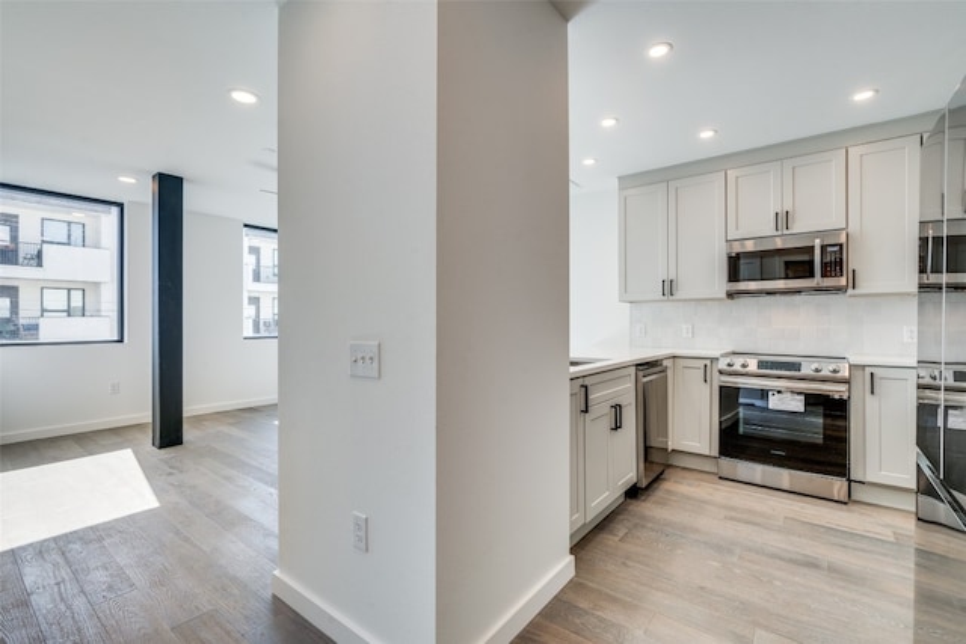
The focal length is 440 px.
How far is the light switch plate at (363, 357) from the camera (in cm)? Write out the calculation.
Opposite edges: (365, 341), (365, 379)
True size ≈ 12.8 cm
Apparent size = 379 - 341 = 38 px
Distance = focal length * true size / apparent size = 440 * 12.8 / 38 = 148.2 cm
